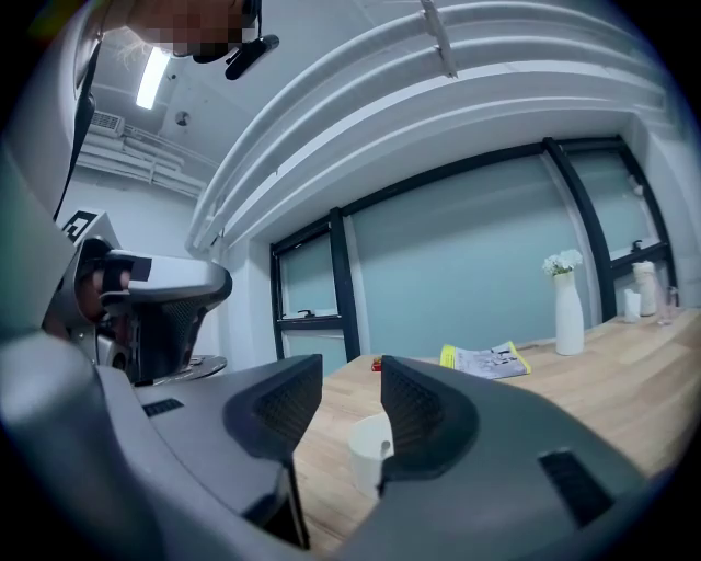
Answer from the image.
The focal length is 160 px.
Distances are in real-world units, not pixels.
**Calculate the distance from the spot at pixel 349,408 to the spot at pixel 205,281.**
The distance is about 40.5 centimeters.

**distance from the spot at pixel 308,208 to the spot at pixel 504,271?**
Close to 136.5 centimeters.

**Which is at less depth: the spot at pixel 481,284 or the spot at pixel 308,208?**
The nearer one is the spot at pixel 481,284.

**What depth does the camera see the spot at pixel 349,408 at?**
Roughly 33.4 centimeters from the viewpoint.

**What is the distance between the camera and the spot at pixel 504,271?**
It's 71.4 centimeters away.

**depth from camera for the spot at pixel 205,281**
Looks like 9.5 centimeters.

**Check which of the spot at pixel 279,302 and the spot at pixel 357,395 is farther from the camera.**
It's the spot at pixel 279,302.

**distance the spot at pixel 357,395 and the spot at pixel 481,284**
It comes to 84.4 centimeters.

